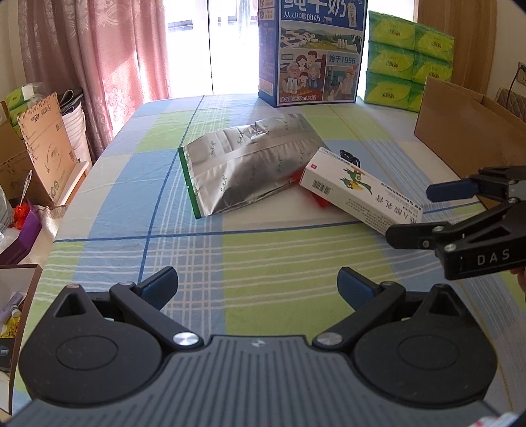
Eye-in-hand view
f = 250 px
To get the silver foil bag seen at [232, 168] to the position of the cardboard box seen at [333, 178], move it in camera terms 0.093m right, 0.012m down and 0.023m back.
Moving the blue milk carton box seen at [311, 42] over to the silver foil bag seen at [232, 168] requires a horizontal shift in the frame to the left.
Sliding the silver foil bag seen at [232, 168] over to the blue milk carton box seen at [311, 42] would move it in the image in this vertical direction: up.
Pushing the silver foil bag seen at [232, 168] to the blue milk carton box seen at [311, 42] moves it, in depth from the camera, farther
